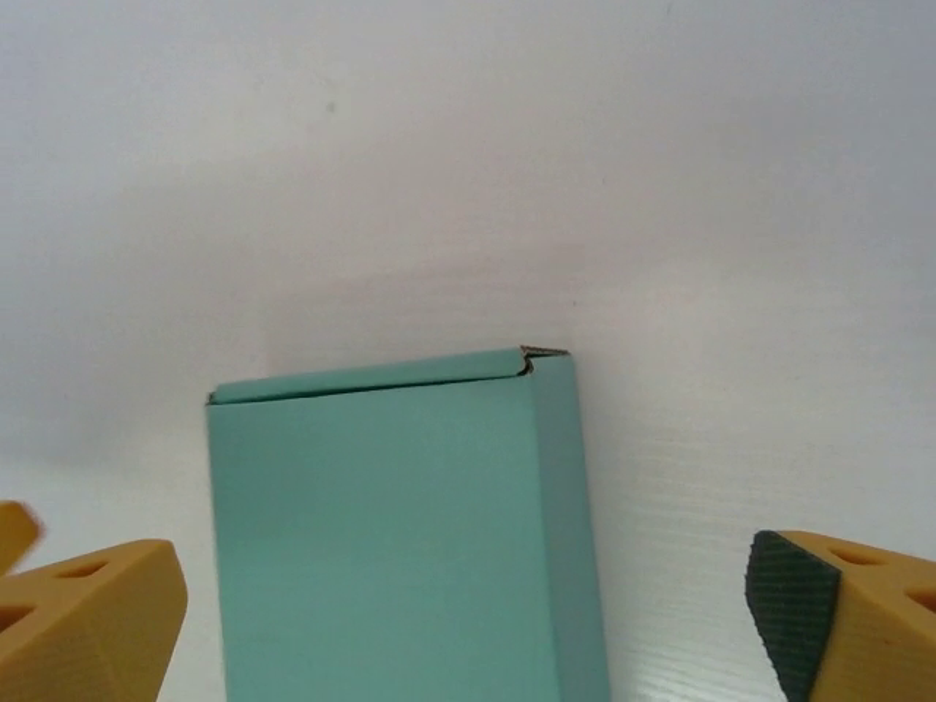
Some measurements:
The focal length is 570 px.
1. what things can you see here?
a teal cardboard box and yellow-orange gripper fingers
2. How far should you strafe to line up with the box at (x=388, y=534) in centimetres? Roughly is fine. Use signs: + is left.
2
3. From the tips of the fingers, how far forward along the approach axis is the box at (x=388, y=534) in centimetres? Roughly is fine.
4
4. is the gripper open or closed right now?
it's open, with its fingers spread wide apart.
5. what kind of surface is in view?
a plain, pale, whitish surface
